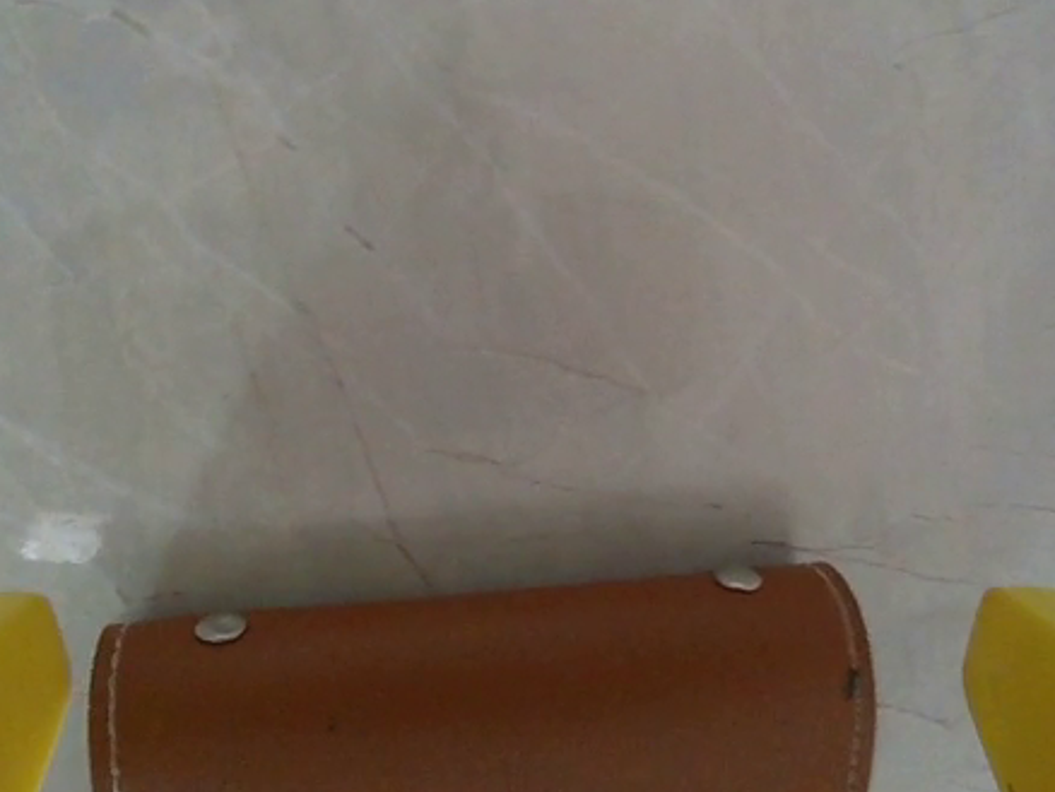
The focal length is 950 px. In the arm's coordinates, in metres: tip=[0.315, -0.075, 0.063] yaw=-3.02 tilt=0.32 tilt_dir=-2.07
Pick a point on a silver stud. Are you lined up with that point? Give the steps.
Silver stud: at (222, 627)
Where the gripper would land: (451, 462)
Offset right in the image: about -0.032 m
Offset up in the image: about -0.017 m
Image right, in the arm's axes = (cos(yaw), sin(yaw)) = (cos(-3.02), sin(-3.02)) = (-0.993, -0.121)
Image up, in the arm's axes = (-sin(yaw), cos(yaw)) = (0.121, -0.993)
Move = offset right * image right + offset up * image up = -0.032 * (-0.993, -0.121) + (-0.017) * (0.121, -0.993) = (0.030, 0.021) m
New position = tip + move = (0.315, -0.075) + (0.030, 0.021) = (0.345, -0.054) m
Distance to move = sqrt(0.030^2 + 0.021^2) = 0.037 m
Lined up (within 0.02 m)? 0.037 >= 0.02, so no
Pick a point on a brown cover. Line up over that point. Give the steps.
Brown cover: at (682, 713)
Where the gripper would land: (451, 462)
Offset right in the image: about 0.029 m
Offset up in the image: about -0.030 m
Image right, in the arm's axes = (cos(yaw), sin(yaw)) = (cos(-3.02), sin(-3.02)) = (-0.993, -0.121)
Image up, in the arm's axes = (-sin(yaw), cos(yaw)) = (0.121, -0.993)
Move = offset right * image right + offset up * image up = 0.029 * (-0.993, -0.121) + (-0.030) * (0.121, -0.993) = (-0.032, 0.026) m
New position = tip + move = (0.315, -0.075) + (-0.032, 0.026) = (0.283, -0.049) m
Distance to move = sqrt((-0.032)^2 + 0.026^2) = 0.041 m
Lined up to begin with (within 0.02 m)? 0.041 >= 0.02, so no
